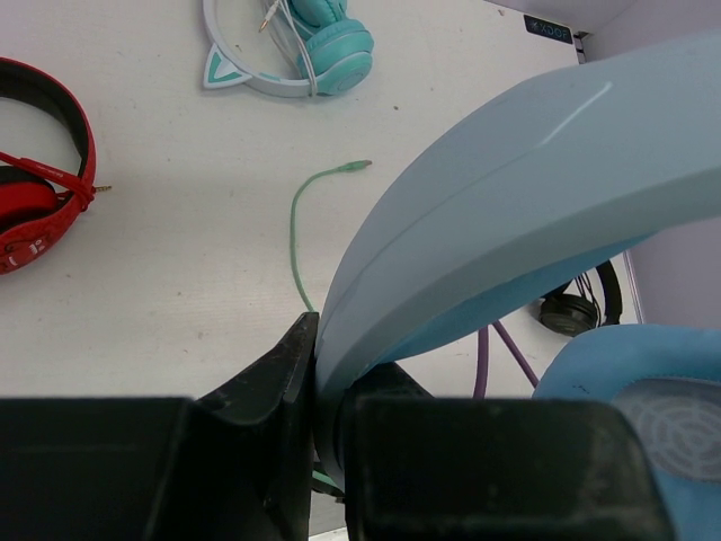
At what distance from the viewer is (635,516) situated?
0.031 meters

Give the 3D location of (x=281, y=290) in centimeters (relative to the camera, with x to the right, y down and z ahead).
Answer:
(-7.5, 1.6, 46.9)

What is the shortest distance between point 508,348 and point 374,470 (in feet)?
1.911

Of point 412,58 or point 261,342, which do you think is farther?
point 412,58

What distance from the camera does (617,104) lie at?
0.206ft

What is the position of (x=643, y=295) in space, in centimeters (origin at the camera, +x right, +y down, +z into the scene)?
(49.4, 3.6, 74.1)

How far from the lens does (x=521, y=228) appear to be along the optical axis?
0.061 m

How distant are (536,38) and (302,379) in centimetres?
83.2

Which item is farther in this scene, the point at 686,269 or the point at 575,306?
the point at 686,269

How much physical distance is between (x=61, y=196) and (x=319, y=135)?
27.8 centimetres

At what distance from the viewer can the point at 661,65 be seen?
0.209ft

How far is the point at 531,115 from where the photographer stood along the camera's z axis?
0.236 ft

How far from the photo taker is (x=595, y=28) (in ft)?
2.642

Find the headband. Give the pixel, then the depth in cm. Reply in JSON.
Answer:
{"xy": [507, 192], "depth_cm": 6.5}

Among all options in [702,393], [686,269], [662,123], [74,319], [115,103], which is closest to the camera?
[662,123]

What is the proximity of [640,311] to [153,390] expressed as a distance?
74.1 centimetres

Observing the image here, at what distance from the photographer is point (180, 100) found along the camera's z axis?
0.467m

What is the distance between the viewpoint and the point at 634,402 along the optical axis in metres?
0.164
